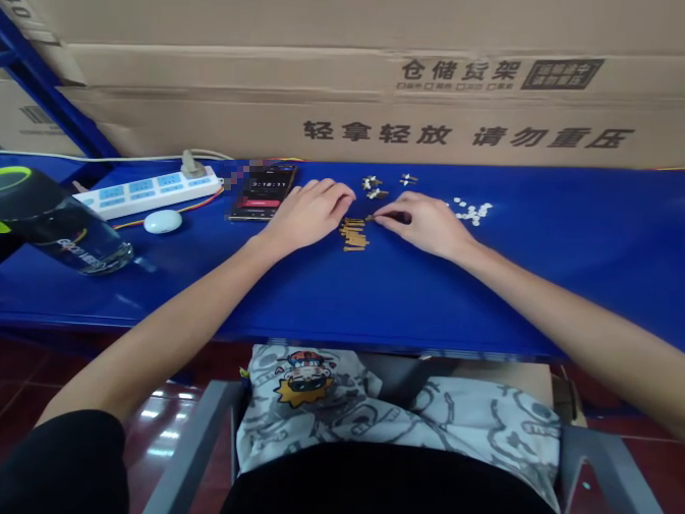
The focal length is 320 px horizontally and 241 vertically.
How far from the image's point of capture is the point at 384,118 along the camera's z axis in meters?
0.446

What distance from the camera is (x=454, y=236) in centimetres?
37.1

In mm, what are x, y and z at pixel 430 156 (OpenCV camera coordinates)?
(150, -225, 520)

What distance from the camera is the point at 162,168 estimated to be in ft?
1.897

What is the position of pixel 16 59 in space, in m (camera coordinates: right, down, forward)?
(-0.436, -0.348, 0.376)

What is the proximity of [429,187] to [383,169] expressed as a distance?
0.094 metres

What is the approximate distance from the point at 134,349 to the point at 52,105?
0.510 meters

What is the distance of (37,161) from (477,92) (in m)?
0.734

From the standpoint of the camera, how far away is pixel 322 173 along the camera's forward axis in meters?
0.530

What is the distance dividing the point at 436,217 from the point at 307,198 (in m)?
0.160

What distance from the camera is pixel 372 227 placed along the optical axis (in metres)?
0.442

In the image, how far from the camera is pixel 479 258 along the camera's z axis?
35.7cm

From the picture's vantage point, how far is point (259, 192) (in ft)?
1.592

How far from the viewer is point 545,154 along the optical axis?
0.505m

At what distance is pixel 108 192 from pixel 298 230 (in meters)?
0.333

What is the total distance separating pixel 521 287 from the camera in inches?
12.91

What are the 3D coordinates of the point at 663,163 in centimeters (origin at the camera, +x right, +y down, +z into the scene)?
(51.5, -19.8, 50.2)

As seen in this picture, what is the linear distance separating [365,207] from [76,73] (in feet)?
1.541
